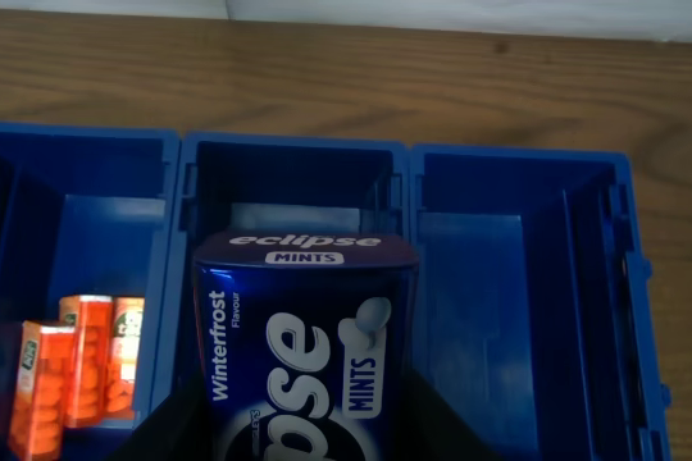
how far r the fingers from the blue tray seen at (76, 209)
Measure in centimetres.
20.3 cm
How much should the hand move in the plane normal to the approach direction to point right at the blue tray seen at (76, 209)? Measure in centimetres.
left 14.1 cm, down 2.8 cm
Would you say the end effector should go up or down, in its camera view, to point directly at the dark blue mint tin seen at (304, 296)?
up
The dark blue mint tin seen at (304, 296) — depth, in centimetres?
6.6 cm
